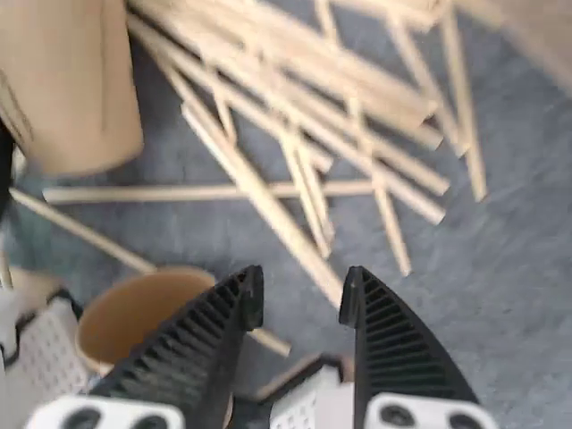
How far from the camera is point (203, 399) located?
0.271 feet

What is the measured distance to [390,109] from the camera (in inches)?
8.15

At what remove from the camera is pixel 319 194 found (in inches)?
8.82

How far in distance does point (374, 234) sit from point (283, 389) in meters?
0.122

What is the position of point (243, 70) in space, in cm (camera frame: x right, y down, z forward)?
(-1.9, -7.1, 20.6)

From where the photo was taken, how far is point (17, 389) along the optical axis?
9.31 inches

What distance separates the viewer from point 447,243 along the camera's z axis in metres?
0.232

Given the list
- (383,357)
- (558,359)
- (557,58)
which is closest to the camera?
(383,357)

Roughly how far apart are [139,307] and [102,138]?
3.71 inches

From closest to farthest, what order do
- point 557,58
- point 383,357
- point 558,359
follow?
point 383,357 → point 557,58 → point 558,359

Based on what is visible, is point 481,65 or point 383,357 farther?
point 481,65

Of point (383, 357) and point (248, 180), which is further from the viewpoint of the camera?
point (248, 180)

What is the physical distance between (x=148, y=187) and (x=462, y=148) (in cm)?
17.4

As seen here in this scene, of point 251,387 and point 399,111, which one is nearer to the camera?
point 399,111

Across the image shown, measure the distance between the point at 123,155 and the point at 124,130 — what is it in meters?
0.012

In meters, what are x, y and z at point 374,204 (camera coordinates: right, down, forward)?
(0.052, -0.004, 0.228)

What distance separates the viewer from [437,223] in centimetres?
22.8

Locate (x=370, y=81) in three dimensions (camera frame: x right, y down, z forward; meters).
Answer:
(0.044, -0.064, 0.202)

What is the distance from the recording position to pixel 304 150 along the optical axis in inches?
8.62

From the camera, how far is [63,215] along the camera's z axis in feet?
0.807

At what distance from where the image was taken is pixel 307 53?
0.200 meters

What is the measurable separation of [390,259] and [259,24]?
0.146 metres

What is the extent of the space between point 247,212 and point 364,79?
96mm
